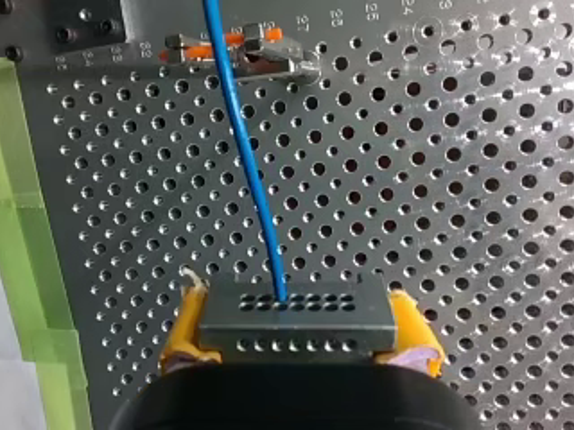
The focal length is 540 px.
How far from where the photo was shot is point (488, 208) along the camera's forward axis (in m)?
0.320

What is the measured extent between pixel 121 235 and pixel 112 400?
5.14 inches

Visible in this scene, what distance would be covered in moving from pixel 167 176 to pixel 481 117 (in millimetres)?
197

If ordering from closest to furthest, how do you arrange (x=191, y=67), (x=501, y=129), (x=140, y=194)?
1. (x=501, y=129)
2. (x=191, y=67)
3. (x=140, y=194)

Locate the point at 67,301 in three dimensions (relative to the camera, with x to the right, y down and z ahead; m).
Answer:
(-0.160, 0.063, 0.394)

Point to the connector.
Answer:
(296, 316)

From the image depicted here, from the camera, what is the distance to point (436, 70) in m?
0.310

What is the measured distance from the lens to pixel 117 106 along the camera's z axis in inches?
13.89

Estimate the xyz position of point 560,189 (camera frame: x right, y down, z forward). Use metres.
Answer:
(0.156, -0.015, 0.310)

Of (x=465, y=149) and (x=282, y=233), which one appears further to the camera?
(x=282, y=233)

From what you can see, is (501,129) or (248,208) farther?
(248,208)

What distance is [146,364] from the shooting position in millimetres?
392

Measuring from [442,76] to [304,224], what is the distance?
12.0 cm

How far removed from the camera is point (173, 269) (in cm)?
37.1

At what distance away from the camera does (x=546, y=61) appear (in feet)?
0.977

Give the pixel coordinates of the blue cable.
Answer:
[253, 169]

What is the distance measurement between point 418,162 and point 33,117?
25.5 cm

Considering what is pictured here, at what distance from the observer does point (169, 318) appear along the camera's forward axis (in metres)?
0.380

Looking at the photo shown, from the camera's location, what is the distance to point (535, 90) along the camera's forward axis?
302 millimetres
